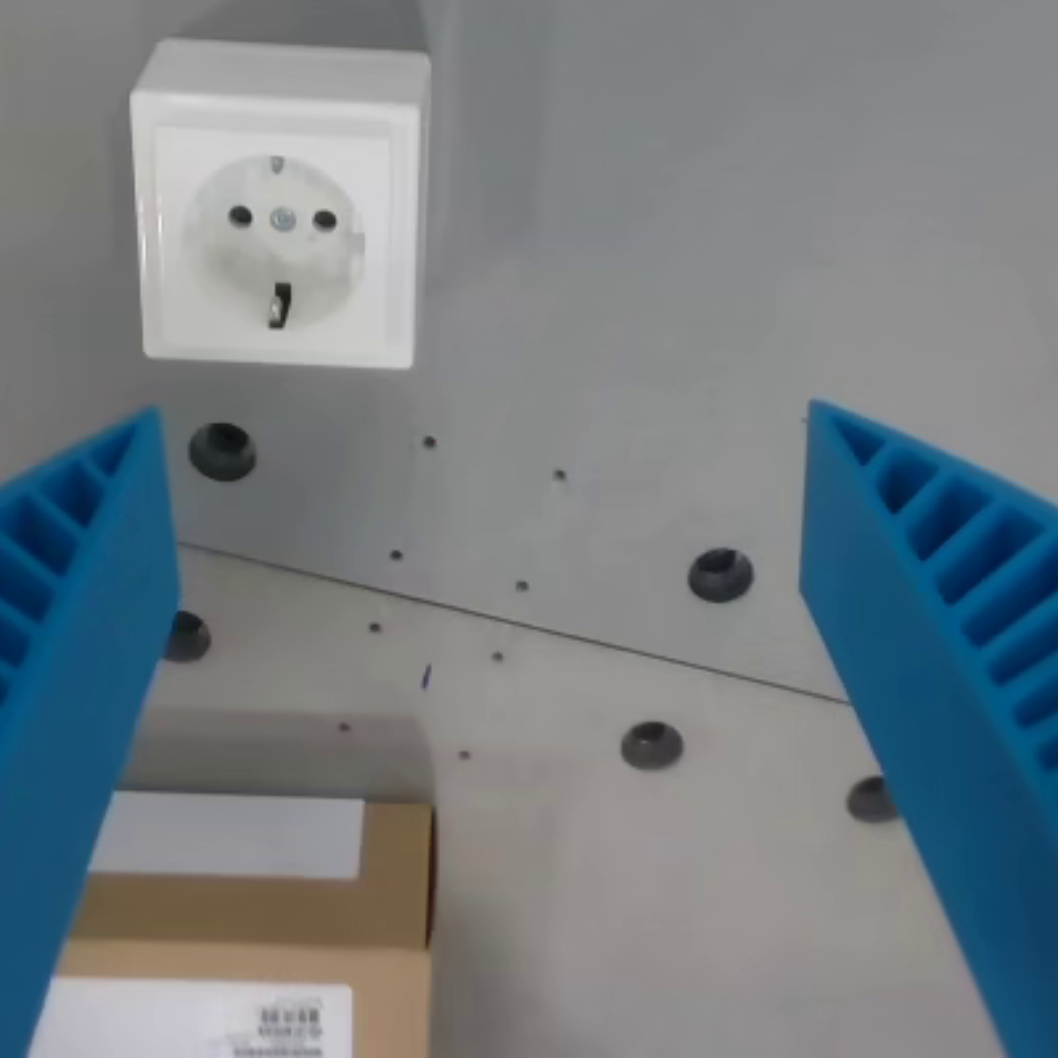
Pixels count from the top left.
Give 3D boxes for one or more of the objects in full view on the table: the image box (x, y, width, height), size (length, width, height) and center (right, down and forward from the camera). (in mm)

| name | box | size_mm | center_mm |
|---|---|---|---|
| white power socket | [130, 40, 301, 328] | [62, 61, 49] | [-55, -76, 363] |

